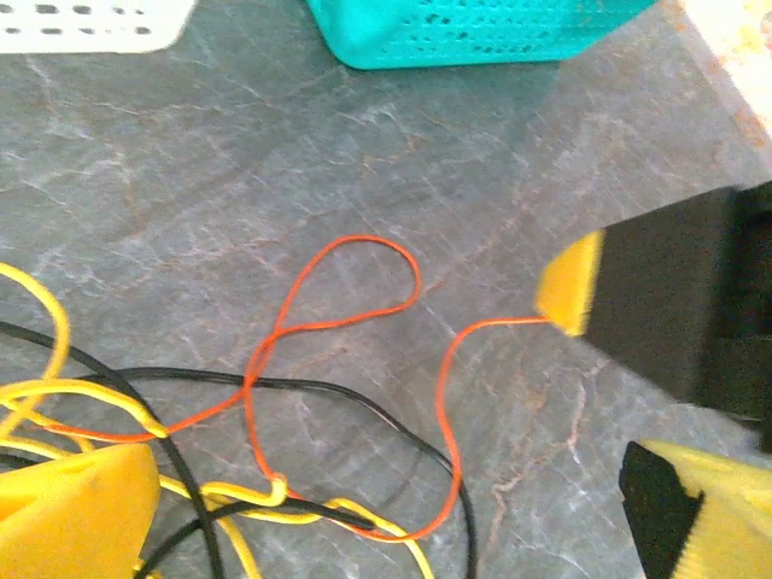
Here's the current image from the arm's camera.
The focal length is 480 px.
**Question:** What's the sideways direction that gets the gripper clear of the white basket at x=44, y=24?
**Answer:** right

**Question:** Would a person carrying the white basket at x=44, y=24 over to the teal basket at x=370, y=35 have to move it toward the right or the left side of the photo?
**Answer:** right

